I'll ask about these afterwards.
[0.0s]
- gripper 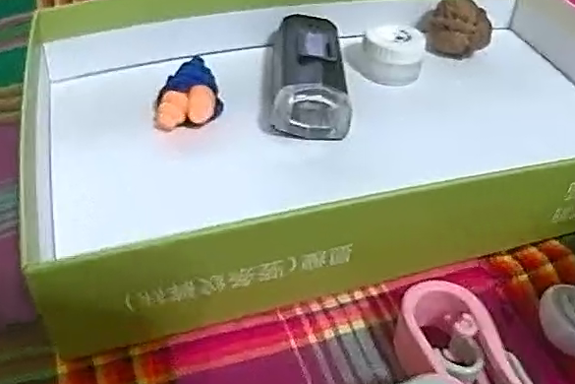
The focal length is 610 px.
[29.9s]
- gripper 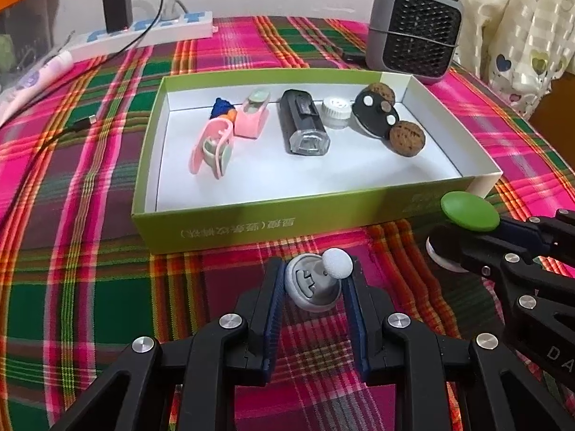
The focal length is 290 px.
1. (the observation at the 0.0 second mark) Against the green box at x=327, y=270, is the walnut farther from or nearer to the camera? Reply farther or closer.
farther
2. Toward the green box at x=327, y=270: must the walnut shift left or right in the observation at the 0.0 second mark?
left
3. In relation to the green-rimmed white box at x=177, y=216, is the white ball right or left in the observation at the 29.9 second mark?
right
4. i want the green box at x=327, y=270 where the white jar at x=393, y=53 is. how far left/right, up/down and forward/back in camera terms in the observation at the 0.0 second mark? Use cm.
2.1 right, 8.7 up and 8.0 forward
